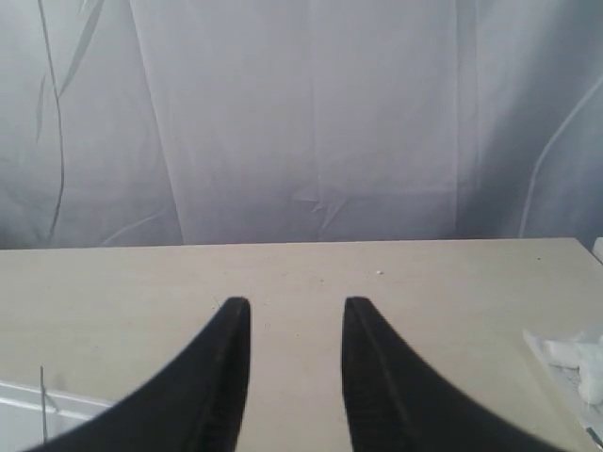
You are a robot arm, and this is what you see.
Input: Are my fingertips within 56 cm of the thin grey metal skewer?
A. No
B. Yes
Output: B
